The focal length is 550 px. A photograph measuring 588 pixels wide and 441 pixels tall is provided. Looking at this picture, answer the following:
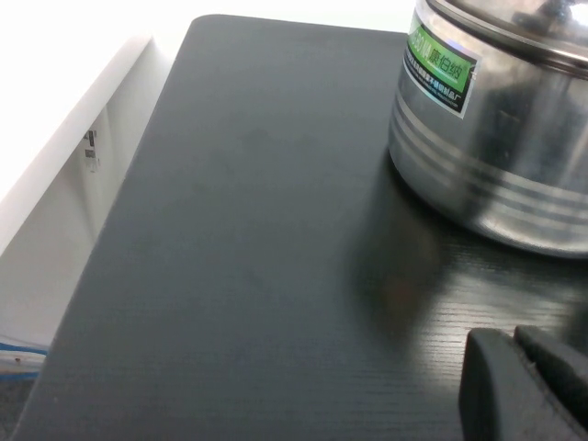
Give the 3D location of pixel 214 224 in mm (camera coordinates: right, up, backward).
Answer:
(-45, 2, -326)

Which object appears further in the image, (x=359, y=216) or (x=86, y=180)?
(x=86, y=180)

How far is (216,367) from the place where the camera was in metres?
0.249

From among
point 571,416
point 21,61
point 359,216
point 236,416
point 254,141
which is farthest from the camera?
point 21,61

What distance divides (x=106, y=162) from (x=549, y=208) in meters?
0.496

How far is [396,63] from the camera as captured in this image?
20.86 inches

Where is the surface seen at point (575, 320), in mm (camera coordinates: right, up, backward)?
(150, -49, -295)

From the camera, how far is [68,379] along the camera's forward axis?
238 millimetres

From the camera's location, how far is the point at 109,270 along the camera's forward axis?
0.290 meters

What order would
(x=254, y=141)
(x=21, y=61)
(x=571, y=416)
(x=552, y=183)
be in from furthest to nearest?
1. (x=21, y=61)
2. (x=254, y=141)
3. (x=552, y=183)
4. (x=571, y=416)

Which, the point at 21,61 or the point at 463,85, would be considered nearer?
the point at 463,85

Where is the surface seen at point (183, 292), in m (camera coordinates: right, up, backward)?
(-0.055, -0.033, -0.282)

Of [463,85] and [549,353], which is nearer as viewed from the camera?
[549,353]

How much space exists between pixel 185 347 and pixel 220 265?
0.185ft

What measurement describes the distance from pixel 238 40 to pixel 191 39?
0.146 ft

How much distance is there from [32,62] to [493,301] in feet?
1.612

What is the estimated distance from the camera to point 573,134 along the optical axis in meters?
0.280

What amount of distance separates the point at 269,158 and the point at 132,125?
0.361 meters

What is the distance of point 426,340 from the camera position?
27.4 cm

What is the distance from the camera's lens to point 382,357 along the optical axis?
0.862ft

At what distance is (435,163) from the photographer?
0.341 m

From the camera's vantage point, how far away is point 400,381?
0.253 meters

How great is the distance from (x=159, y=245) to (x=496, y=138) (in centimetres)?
19.4
